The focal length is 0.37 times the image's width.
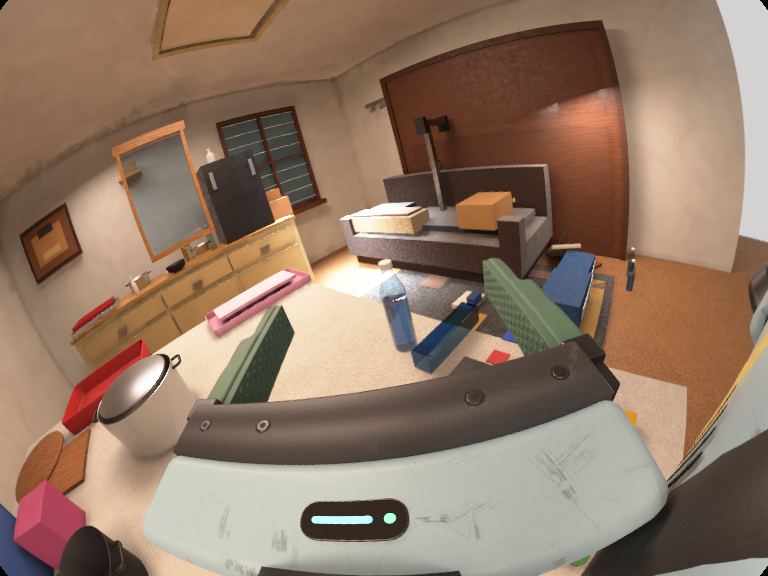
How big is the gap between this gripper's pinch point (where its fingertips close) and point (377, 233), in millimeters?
3144

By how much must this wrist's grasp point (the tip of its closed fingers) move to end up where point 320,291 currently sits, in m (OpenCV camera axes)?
(-0.309, 0.011, 1.218)

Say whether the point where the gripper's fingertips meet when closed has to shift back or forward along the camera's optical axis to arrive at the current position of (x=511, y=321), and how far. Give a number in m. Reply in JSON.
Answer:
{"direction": "back", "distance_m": 0.040}

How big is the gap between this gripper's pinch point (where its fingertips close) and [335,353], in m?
0.793

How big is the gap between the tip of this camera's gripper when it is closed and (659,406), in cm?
70.4

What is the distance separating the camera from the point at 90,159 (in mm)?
1796

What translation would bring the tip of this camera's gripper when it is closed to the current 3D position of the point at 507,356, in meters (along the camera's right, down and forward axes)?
(0.327, 0.175, 0.539)

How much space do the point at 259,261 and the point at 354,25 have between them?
2.763 metres

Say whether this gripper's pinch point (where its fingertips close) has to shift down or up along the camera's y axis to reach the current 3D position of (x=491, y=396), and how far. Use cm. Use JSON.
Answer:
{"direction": "down", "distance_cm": 1.7}

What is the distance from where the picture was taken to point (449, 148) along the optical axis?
305.9cm

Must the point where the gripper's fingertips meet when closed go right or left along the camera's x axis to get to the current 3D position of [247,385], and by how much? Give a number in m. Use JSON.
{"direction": "left", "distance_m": 0.055}

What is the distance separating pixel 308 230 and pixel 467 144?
2.582 m

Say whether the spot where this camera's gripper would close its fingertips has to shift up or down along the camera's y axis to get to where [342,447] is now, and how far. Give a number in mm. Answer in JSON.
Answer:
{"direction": "down", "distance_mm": 27}

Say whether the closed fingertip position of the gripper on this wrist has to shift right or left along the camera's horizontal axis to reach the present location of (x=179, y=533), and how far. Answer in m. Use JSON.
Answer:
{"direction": "left", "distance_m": 0.042}

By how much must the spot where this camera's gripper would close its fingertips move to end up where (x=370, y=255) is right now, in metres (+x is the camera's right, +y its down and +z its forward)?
(-0.158, -0.388, 3.186)

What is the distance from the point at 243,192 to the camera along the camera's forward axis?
2561 mm

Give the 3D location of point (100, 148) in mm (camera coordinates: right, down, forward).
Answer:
(-3321, -1634, 1855)

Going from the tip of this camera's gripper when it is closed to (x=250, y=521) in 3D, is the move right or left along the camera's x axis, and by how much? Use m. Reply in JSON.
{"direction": "left", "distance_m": 0.024}

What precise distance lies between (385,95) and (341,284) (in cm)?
256.8

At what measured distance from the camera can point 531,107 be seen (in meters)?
2.150
